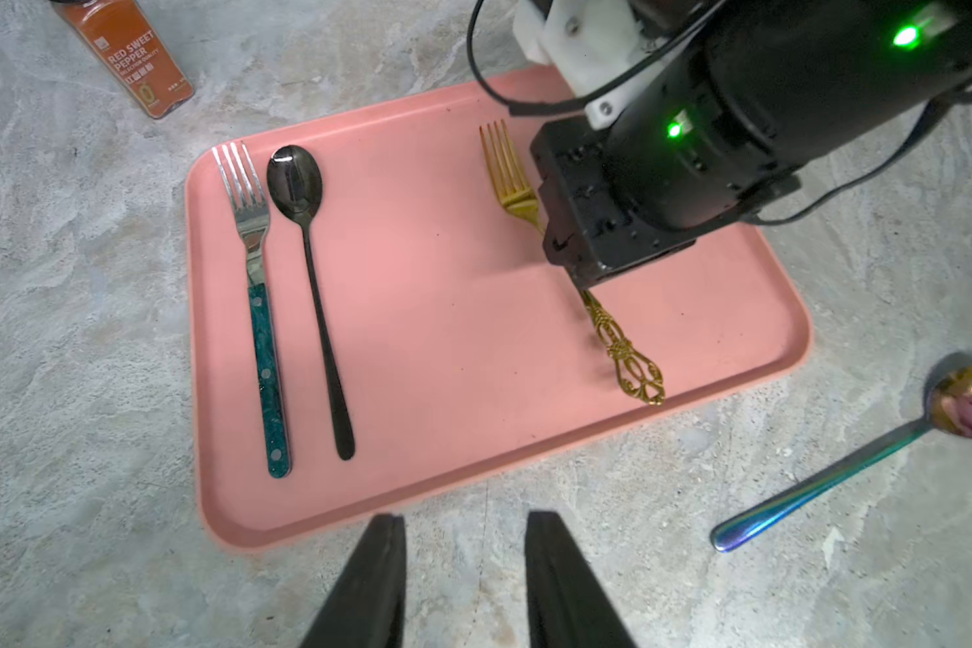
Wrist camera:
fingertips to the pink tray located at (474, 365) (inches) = 7
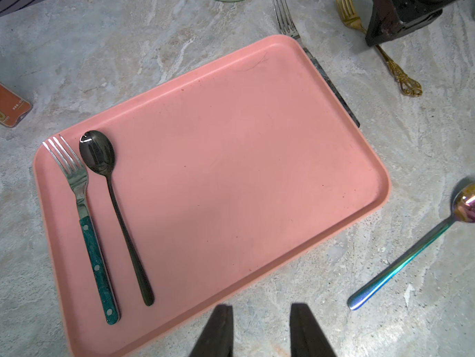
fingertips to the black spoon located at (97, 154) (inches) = 11
